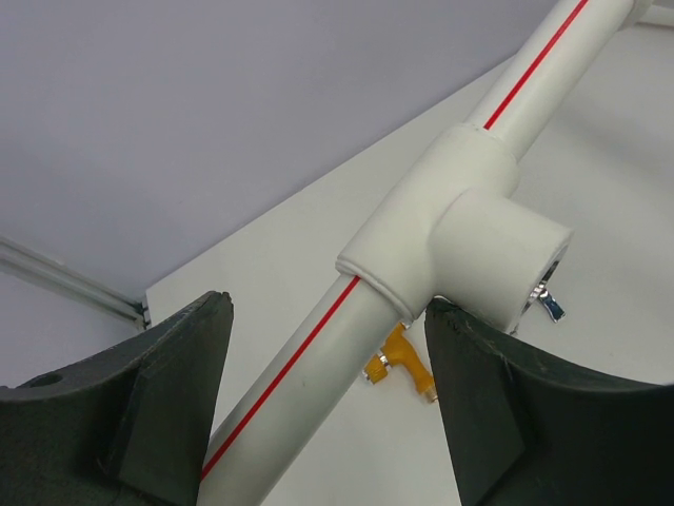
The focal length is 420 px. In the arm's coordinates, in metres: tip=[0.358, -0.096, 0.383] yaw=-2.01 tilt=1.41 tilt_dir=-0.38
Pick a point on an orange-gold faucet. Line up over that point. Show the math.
Orange-gold faucet: at (398, 352)
Where the gripper would land: (449, 430)
Gap right in the image ≈ -0.044 m
Gap up in the image ≈ 0.085 m
Image right, in the arm's axes = (cos(yaw), sin(yaw)) = (cos(-2.01), sin(-2.01)) = (-0.425, -0.905)
Image up, in the arm's axes = (-sin(yaw), cos(yaw)) = (0.905, -0.425)
Move = gap right · image right + gap up · image up = -0.044 · (-0.425, -0.905) + 0.085 · (0.905, -0.425) = (0.096, 0.004) m
New position = tip + move = (0.358, -0.096) + (0.096, 0.004) = (0.454, -0.092) m
Distance to move = √(0.096² + 0.004²) = 0.096 m
Lined up before moving (within 0.02 m)? 0.096 ≥ 0.02, so no
